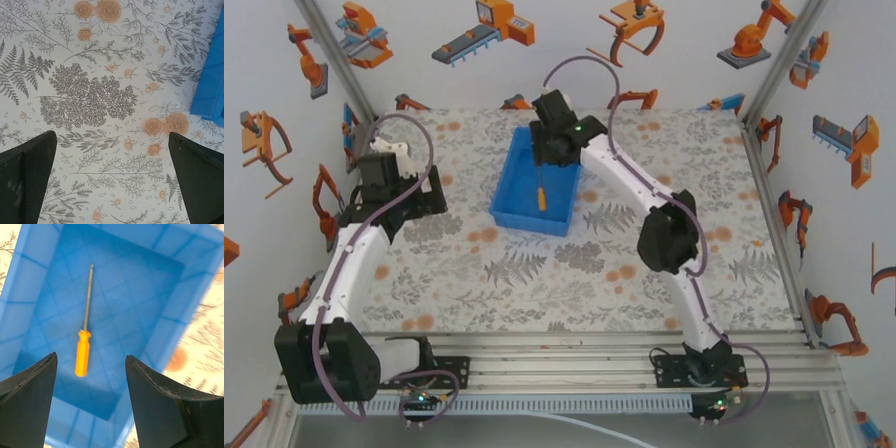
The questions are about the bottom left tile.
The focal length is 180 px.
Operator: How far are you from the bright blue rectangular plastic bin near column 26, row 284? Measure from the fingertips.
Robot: 6 in
